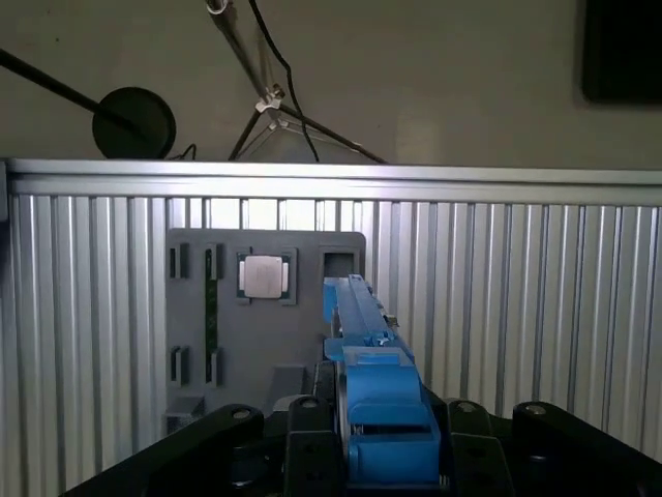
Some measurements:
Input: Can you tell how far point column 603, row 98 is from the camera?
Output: ~124.9 cm
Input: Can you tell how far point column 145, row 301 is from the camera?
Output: ~43.1 cm
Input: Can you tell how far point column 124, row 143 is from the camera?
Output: ~123.5 cm
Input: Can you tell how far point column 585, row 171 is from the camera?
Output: ~43.4 cm
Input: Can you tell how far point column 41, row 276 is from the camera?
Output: ~42.9 cm
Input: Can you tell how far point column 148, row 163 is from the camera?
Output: ~42.7 cm
